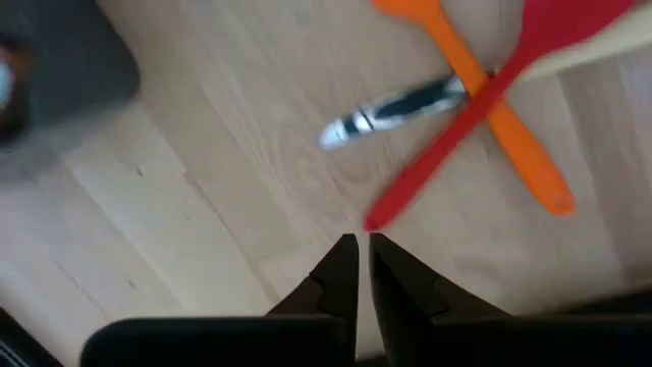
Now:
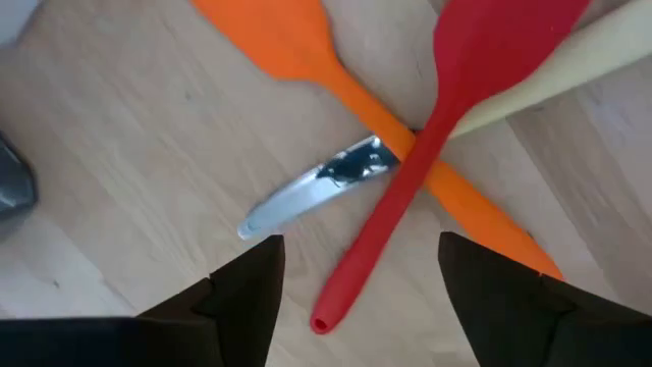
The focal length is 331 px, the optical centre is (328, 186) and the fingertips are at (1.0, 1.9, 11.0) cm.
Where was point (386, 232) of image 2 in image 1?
[445, 153]
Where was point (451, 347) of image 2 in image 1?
[472, 251]
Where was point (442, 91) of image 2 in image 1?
[520, 43]
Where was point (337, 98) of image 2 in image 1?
[431, 39]
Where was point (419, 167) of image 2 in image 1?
[485, 105]
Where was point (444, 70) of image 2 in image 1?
[525, 26]
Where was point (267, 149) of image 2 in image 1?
[357, 73]
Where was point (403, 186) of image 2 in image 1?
[468, 118]
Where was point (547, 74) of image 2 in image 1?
[601, 39]
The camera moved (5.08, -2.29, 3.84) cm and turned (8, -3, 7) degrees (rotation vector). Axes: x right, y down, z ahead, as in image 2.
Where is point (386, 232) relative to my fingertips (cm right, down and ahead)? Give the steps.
Match in image 1: (445, 153)
Lens distortion: small
Without the rotation = (445, 153) rotated by (-8, 3, -7) degrees = (462, 184)
Shift in x = 462 - 386 = 76 px
Pixels from centre = 462 - 328 = 134 px
Depth = (focal length × move right - pixels from centre × move ahead) / shift = (331 × 5.08 - 134 × 3.84) / 76 = (1681.48 - 514.56) / 76 = 1166.92 / 76 = 15.4 cm
Right of the camera = (x - centre x) × depth / focal length = (386 - 328) × 15.4 / 331 = 2.7 cm
Down from the camera = (y - centre y) × depth / focal length = (232 - 186) × 15.4 / 331 = 2.1 cm
Offset = (right, down, depth) - fingertips = (2.7, 2.1, 15.4) - (1.0, 1.9, 11.0) = (1.7, 0.2, 4.4) cm
Would the fingertips close on that exact spot? no
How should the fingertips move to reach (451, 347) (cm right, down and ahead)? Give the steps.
Match in image 1: (472, 251)
Lens distortion: small
Without the rotation = (472, 251) rotated by (-8, 3, -7) degrees = (509, 282)
Shift in y = 282 - 347 = -65 px
Pixels from centre = 282 - 186 = 96 px
Depth = (focal length × move down - pixels from centre × move ahead) / shift = (331 × (-2.29) - 96 × 3.84) / (-65) = (-757.99 - 368.64) / (-65) = -1126.63 / (-65) = 17.3 cm
Right of the camera = (x - centre x) × depth / focal length = (451 - 328) × 17.3 / 331 = 6.4 cm
Down from the camera = (y - centre y) × depth / focal length = (347 - 186) × 17.3 / 331 = 8.4 cm
Offset = (right, down, depth) - fingertips = (6.4, 8.4, 17.3) - (1.0, 1.9, 11.0) = (5.4, 6.5, 6.3) cm
Would the fingertips close on that exact spot? no
